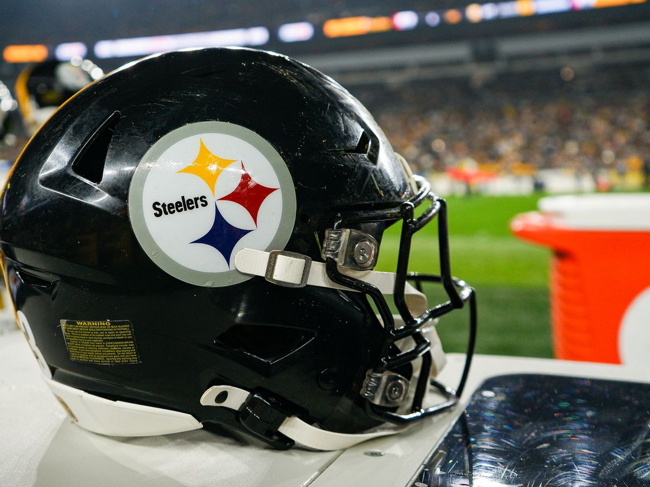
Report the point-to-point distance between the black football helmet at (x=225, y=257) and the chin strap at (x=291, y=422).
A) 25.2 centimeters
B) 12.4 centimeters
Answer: B) 12.4 centimeters
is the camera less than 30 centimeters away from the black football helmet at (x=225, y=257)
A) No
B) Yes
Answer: A) No
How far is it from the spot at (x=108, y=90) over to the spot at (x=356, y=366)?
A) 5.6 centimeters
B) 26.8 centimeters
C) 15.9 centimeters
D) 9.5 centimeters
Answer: B) 26.8 centimeters
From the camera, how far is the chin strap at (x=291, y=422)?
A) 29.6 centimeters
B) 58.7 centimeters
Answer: B) 58.7 centimeters
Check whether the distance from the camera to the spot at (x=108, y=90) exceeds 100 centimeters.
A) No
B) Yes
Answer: A) No
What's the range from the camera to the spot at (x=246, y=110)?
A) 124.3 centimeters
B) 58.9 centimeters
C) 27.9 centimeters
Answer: B) 58.9 centimeters
